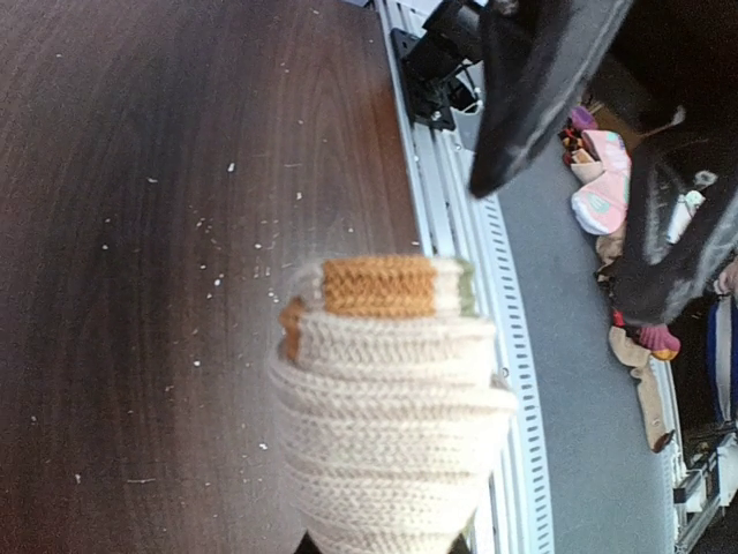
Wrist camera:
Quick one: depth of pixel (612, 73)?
About 0.096 metres.
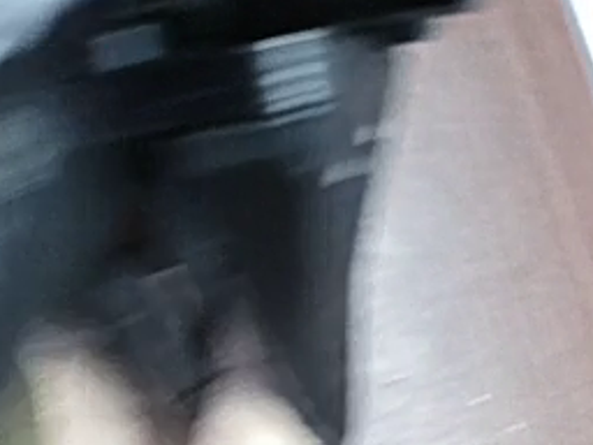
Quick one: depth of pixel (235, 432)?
About 0.136 metres.
